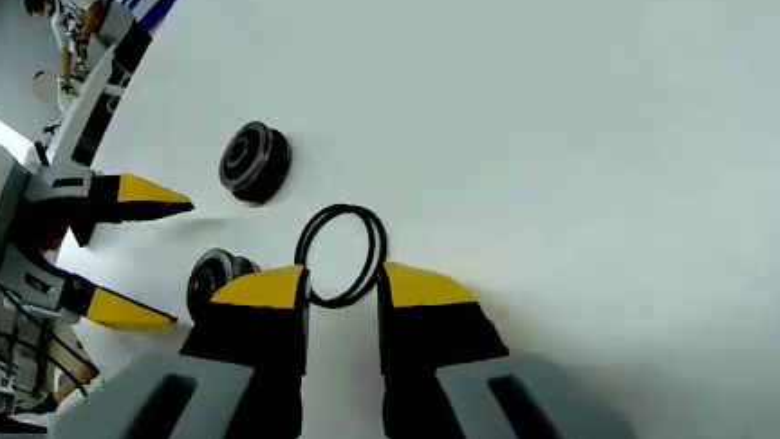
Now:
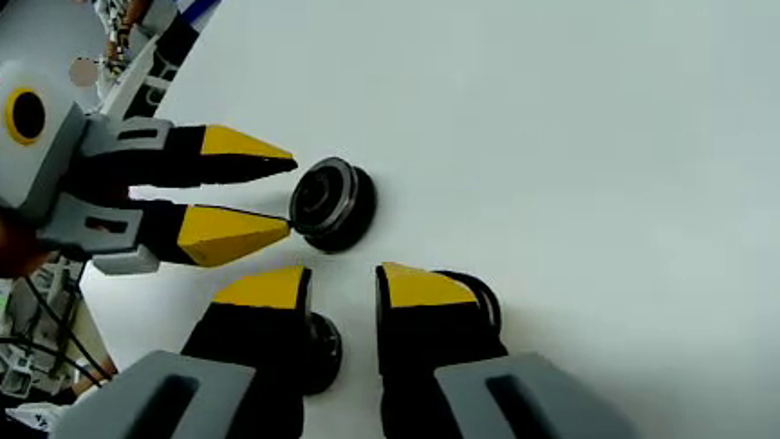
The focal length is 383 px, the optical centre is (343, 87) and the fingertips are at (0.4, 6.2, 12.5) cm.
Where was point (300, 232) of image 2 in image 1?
[226, 186]
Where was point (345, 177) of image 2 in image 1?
[262, 136]
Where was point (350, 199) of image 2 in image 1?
[265, 153]
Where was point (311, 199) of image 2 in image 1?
[233, 156]
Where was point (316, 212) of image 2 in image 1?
[237, 167]
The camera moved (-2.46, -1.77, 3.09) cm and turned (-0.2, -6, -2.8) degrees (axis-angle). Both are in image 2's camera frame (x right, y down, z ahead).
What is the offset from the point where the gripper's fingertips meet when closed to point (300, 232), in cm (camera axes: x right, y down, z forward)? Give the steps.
Match in image 1: (226, 186)
Lens distortion: small
Corrected for the turn = (226, 186) rotated by (0.2, 6, 2.8) degrees = (264, 177)
Shift in y = 177 - 232 = -55 px
Pixels from centre = 177 - 87 = 90 px
Depth = (focal length * move down - pixels from centre * move ahead) / shift = (383 * (-1.77) - 90 * 3.09) / (-55) = (-677.91 - 278.1) / (-55) = -956.01 / (-55) = 17.4 cm
Right of the camera ~ -2.1 cm
Down from the camera ~ 7.0 cm
Offset = (right, down, depth) - fingertips = (-2.1, 7.0, 17.4) - (0.4, 6.2, 12.5) = (-2.5, 0.8, 4.9) cm
Would closing now pinch that exact spot? no
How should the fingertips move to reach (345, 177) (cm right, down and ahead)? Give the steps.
Match in image 1: (262, 136)
Lens distortion: small
Corrected for the turn = (262, 136) rotated by (0.2, 6, 2.8) degrees = (301, 131)
Shift in y = 131 - 177 = -46 px
Pixels from centre = 131 - 87 = 44 px
Depth = (focal length * move down - pixels from centre * move ahead) / shift = (383 * (-1.77) - 44 * 3.09) / (-46) = (-677.91 - 135.96) / (-46) = -813.87 / (-46) = 17.7 cm
Right of the camera = (x - centre x) * depth / focal length = (345 - 343) * 17.7 / 383 = 0.1 cm
Down from the camera = (y - centre y) * depth / focal length = (177 - 87) * 17.7 / 383 = 4.2 cm
Offset = (right, down, depth) - fingertips = (0.1, 4.2, 17.7) - (0.4, 6.2, 12.5) = (-0.3, -2.0, 5.2) cm
Would closing now pinch that exact spot? no
